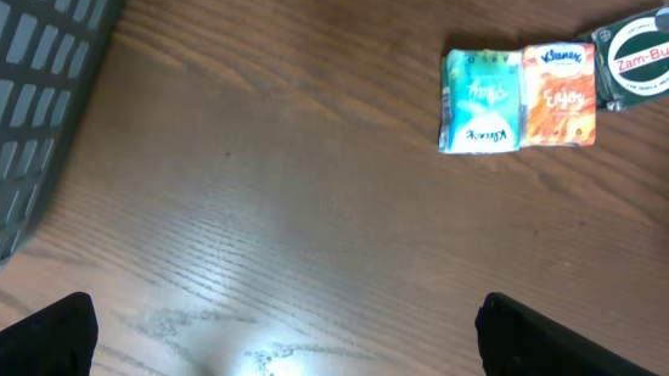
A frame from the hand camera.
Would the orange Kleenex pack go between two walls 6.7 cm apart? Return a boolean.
true

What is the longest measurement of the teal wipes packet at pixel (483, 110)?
I'd put the teal wipes packet at pixel (483, 110) at 7 cm.

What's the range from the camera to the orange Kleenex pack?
28 cm.

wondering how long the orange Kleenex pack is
It's about 7 cm long.

